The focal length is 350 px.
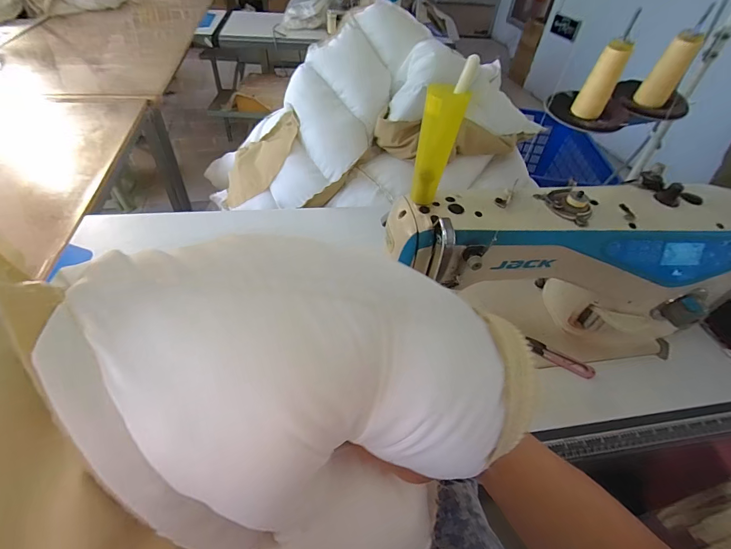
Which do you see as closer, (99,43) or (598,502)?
(598,502)

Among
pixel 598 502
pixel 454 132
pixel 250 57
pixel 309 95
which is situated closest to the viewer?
pixel 598 502

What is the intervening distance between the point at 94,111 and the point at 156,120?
995 millimetres

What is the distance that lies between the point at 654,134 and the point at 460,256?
1.988 feet

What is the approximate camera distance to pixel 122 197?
1.70m

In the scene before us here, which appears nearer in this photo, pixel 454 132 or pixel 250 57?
pixel 454 132

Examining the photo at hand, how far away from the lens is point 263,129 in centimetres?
83.7

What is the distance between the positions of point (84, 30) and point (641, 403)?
233.1 cm

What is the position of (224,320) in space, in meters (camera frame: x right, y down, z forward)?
(-0.045, 0.015, 0.113)

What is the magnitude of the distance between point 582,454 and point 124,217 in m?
0.82

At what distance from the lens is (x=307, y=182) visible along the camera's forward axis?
75.5 cm

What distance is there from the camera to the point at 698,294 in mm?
441

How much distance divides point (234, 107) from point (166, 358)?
1737 millimetres

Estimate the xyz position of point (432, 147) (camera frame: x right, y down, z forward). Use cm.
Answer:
(6.6, -12.5, 34.7)

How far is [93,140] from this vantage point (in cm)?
155.0

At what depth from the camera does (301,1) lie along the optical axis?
5.073 feet

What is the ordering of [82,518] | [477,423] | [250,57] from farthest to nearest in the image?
[250,57]
[477,423]
[82,518]

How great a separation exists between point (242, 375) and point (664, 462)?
2.917 feet

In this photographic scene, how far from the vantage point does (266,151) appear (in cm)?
77.7

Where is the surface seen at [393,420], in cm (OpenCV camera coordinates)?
(1.1, 5.7, 13.8)

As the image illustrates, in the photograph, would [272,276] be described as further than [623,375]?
No

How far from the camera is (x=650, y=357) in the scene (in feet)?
1.71

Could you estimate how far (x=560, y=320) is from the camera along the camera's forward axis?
54.6 centimetres
